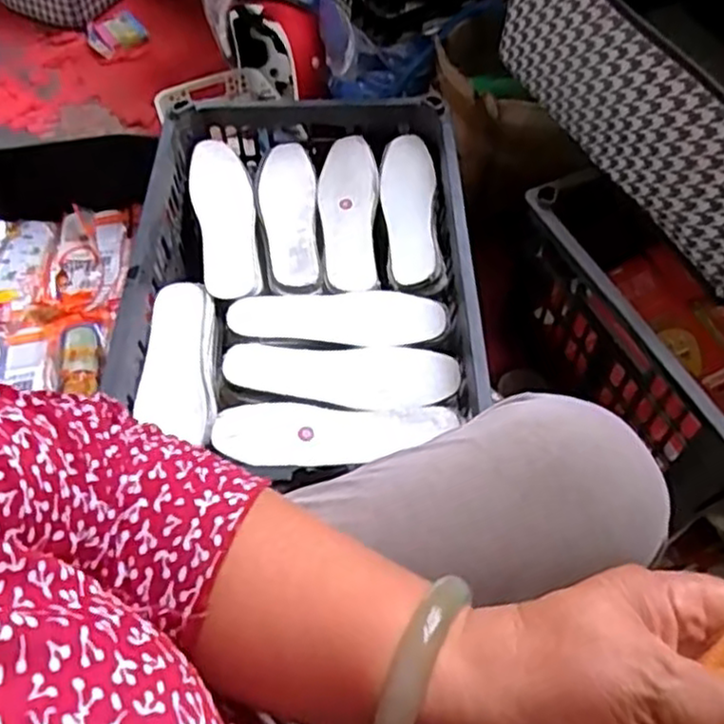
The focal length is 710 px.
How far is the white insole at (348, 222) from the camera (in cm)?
82.4
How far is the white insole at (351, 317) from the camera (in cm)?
73.9
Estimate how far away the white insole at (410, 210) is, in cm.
82.1
